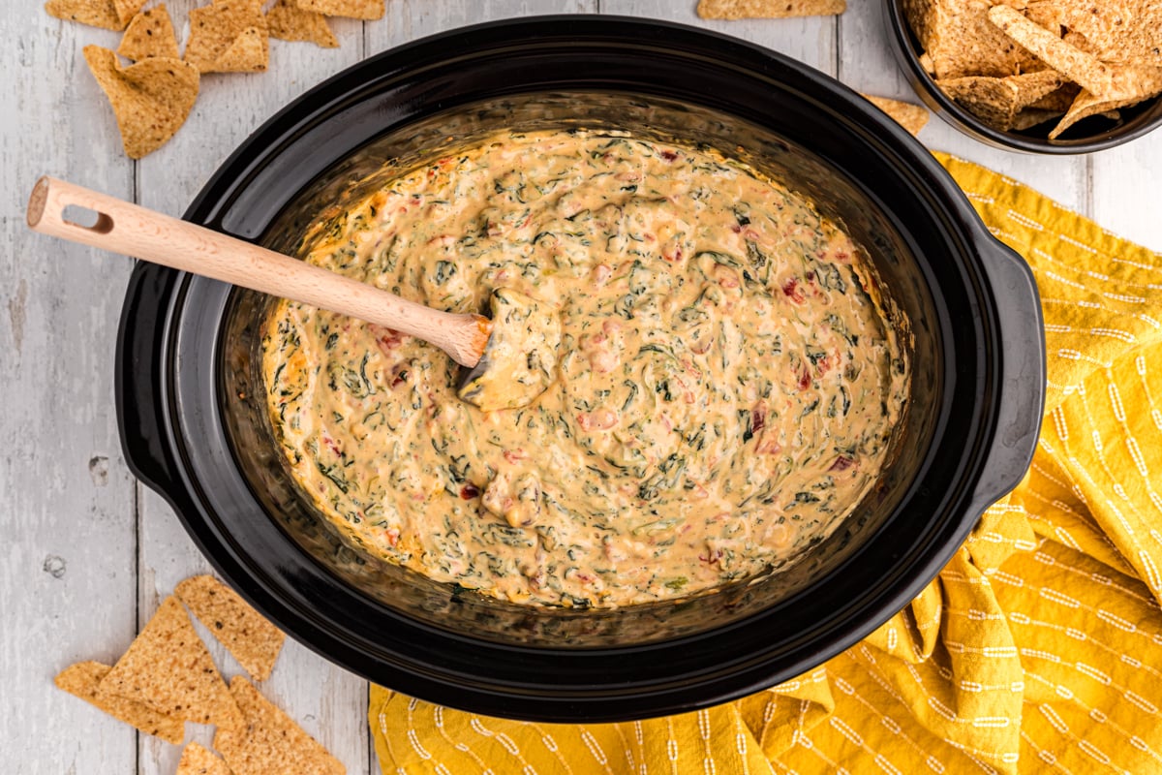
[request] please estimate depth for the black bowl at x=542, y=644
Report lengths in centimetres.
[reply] 57.4 cm
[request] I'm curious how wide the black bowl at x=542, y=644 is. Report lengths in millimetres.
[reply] 339 mm
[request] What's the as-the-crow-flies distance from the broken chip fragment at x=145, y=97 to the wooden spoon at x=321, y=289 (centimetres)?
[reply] 18.1 cm
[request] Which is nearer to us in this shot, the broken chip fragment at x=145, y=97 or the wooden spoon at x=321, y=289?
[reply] The wooden spoon
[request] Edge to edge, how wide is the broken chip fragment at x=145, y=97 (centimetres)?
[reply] 3.8 cm
